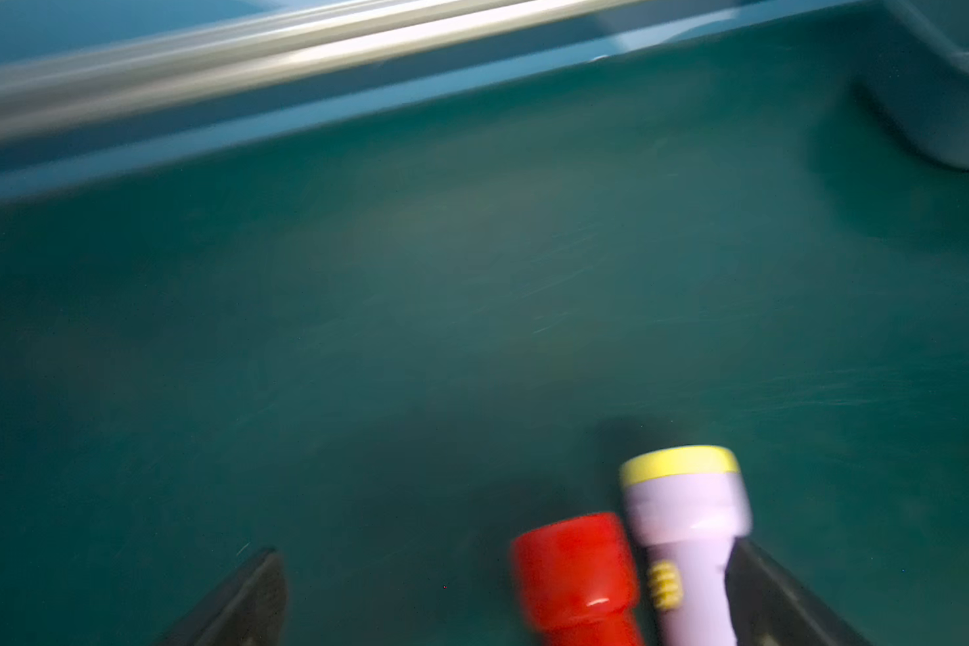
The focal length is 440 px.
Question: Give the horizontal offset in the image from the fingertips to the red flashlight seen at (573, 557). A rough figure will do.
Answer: Right 1 in

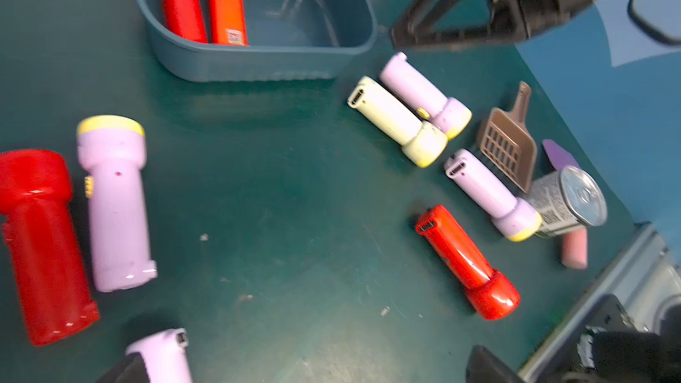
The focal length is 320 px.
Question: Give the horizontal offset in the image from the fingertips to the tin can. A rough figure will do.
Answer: Right 12 in

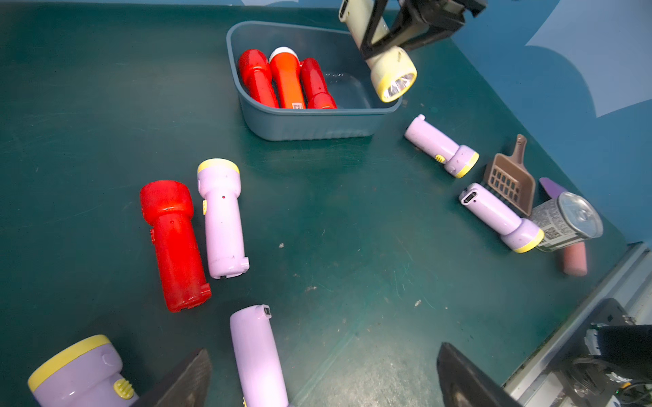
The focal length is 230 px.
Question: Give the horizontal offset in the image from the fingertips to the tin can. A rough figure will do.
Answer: Right 14 in

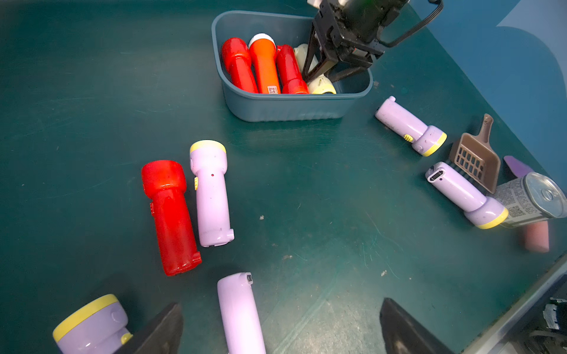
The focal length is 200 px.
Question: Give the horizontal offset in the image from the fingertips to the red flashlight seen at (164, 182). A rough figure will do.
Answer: Left 5 in

